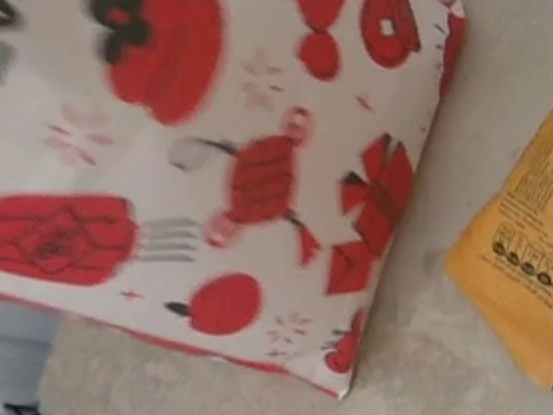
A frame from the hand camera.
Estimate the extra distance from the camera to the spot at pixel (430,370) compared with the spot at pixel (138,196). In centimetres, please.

8.0

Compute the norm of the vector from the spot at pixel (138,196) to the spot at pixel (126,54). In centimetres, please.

5.1

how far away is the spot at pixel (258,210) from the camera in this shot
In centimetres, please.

32.3

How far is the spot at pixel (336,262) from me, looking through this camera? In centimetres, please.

35.8

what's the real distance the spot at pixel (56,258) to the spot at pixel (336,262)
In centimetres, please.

13.0

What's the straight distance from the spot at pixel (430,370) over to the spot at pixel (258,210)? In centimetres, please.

11.6

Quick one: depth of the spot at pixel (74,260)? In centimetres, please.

28.8

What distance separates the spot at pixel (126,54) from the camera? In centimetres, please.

27.0

